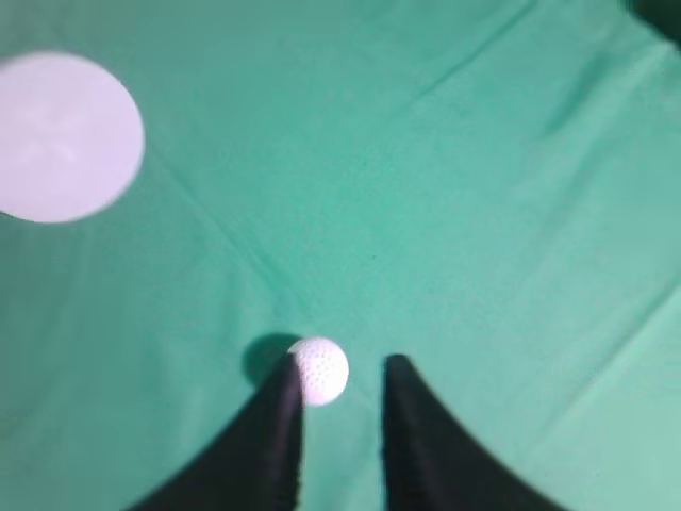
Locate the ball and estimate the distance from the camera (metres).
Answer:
(321, 371), 0.298 metres

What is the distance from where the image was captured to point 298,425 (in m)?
0.095

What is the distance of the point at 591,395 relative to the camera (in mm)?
339

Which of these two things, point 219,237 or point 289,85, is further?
point 289,85

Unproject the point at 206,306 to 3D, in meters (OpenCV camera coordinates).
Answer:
(-0.090, 0.046, 0.345)

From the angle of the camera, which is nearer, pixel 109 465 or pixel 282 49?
pixel 109 465

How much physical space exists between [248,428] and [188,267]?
28.5cm

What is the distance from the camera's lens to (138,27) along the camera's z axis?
412 mm

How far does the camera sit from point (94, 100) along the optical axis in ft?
1.243

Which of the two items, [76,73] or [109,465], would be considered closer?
[109,465]

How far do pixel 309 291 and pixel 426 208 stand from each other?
103 millimetres

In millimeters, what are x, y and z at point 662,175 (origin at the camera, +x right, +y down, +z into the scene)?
(237, -46, 390)

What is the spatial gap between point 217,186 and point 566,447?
0.287 metres

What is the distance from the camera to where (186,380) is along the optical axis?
33.0 centimetres

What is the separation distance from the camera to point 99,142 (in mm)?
371

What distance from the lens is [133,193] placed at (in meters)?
0.368

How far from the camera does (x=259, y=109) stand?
394 millimetres

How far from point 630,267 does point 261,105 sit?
0.290m
